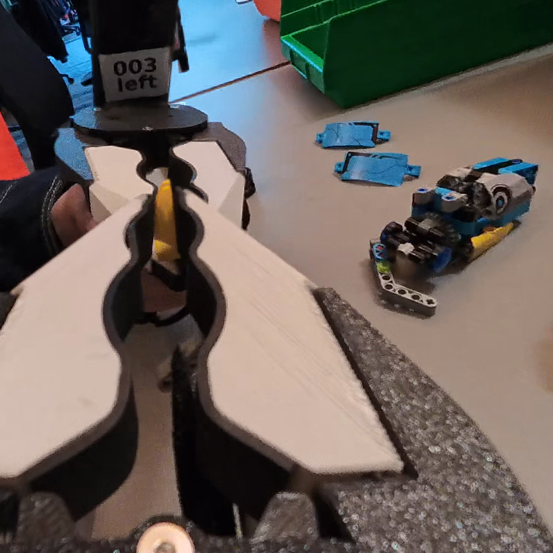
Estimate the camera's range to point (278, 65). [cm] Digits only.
74.5
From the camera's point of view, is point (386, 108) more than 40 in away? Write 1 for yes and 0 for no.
0
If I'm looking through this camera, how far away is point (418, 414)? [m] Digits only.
0.078
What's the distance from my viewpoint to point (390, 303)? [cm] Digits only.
31.8
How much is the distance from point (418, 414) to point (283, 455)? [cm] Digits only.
2.2
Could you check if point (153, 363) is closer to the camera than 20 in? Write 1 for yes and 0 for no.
1
